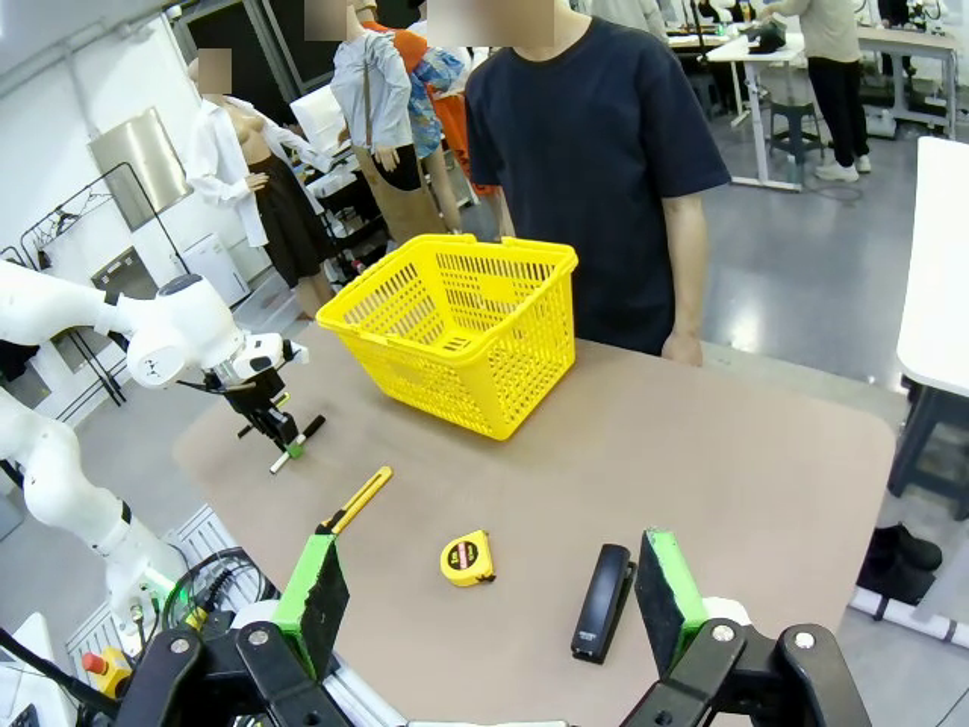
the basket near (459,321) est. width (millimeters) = 337
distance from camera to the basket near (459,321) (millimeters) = 994
